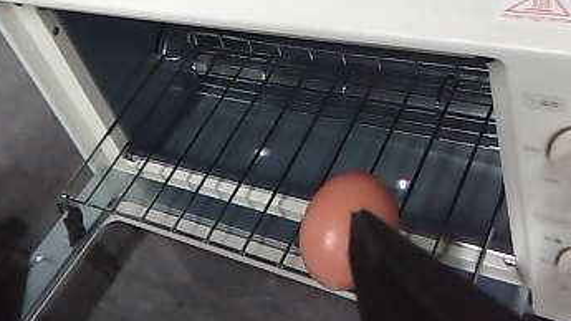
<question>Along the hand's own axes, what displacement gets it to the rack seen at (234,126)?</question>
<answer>3.4 centimeters to the right, then 17.0 centimeters down, then 38.4 centimeters forward</answer>
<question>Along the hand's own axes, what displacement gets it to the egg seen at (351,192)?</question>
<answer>8.1 centimeters to the right, then 12.4 centimeters down, then 21.8 centimeters forward</answer>
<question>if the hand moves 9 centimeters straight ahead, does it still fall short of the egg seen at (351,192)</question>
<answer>yep</answer>
